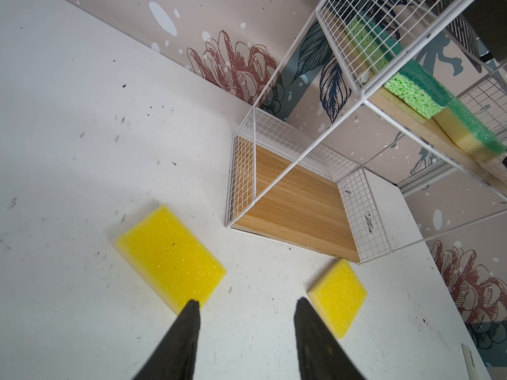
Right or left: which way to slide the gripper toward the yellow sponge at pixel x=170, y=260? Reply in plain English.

For alignment with the yellow sponge at pixel x=170, y=260, the direction of travel is left.

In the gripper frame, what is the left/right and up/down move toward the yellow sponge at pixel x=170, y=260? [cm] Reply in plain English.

The alignment correction needed for the yellow sponge at pixel x=170, y=260 in the tool frame is 8.4 centimetres to the left and 9.2 centimetres down.

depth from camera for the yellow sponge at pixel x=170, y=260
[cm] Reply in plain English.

The estimated depth of the yellow sponge at pixel x=170, y=260 from the camera is 24.3 centimetres.

